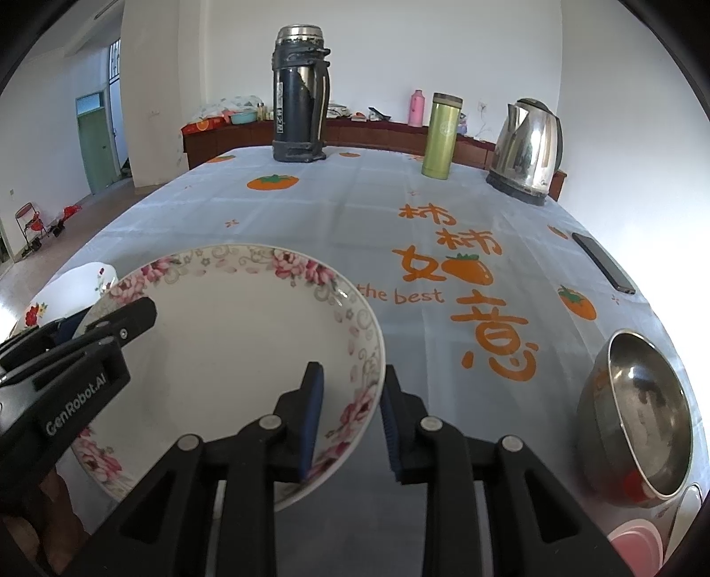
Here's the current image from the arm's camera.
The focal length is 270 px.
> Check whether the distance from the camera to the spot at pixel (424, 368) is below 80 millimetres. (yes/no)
No
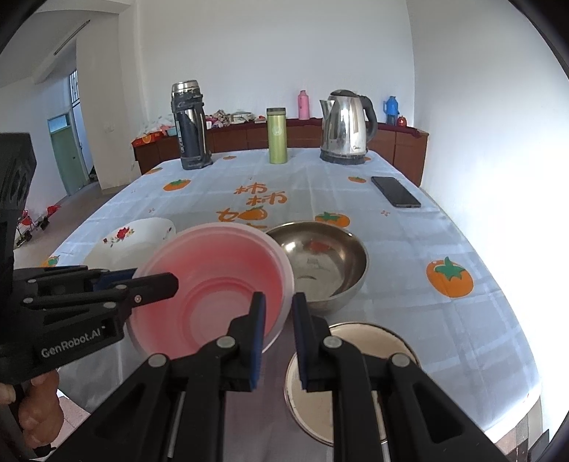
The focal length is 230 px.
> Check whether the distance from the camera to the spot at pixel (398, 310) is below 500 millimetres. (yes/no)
Yes
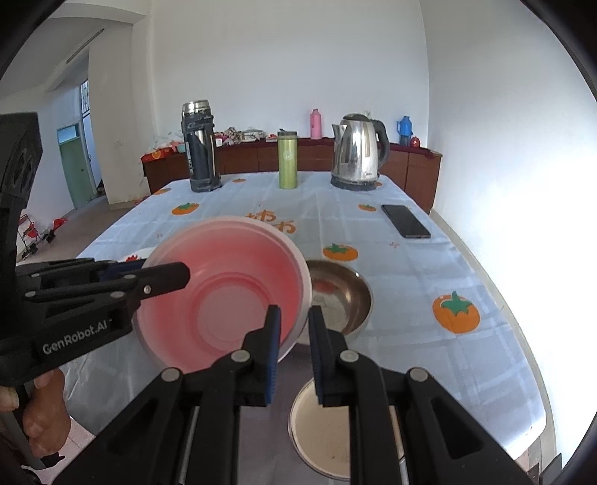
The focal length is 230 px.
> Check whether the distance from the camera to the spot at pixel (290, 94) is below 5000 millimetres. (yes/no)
Yes
